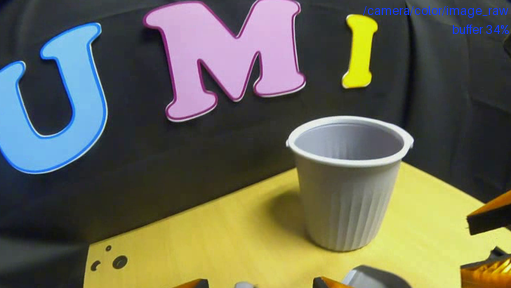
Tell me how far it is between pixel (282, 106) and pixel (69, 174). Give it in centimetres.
Somewhere around 53.6 centimeters.
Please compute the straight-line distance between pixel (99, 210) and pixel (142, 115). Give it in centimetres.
roughly 29.1 centimeters
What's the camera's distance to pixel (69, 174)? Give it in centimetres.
36.5 centimeters.
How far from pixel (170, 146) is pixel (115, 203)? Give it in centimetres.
That's roughly 21.4 centimeters.
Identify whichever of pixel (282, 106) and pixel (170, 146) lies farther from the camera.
The more distant is pixel (282, 106).
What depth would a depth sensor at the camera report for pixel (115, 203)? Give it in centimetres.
45.1 centimeters.
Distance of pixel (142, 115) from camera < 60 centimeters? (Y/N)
Y
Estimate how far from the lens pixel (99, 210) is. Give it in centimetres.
Pixel (99, 210) sits about 43.6 centimeters away.
